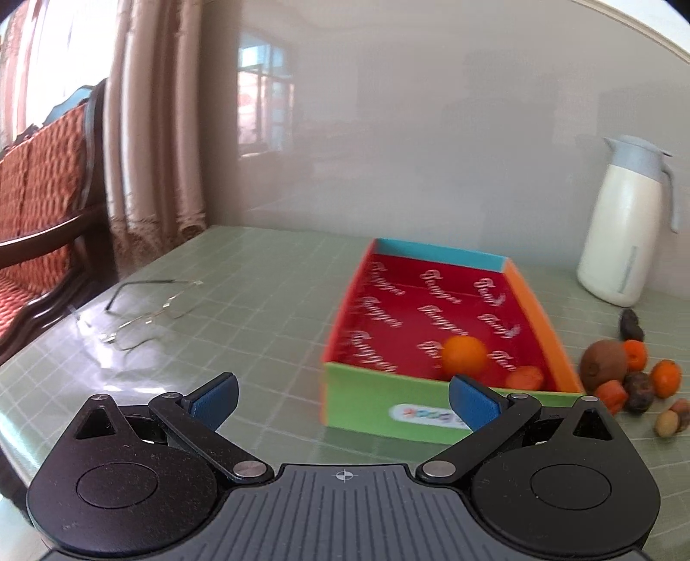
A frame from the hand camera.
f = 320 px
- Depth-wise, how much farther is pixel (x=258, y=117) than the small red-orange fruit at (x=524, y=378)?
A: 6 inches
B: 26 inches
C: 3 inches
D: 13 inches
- D
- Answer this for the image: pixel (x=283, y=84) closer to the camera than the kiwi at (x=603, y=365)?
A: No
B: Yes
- A
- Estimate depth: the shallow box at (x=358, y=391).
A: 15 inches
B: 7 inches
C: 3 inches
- B
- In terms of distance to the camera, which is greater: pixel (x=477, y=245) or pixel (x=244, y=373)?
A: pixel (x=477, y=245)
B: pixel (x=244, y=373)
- A
